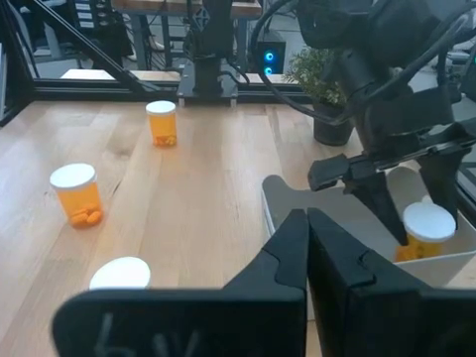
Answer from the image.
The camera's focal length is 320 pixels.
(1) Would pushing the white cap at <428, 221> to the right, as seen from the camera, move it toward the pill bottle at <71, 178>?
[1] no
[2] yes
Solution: 1
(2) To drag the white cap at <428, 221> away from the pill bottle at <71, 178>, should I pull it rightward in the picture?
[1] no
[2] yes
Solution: 2
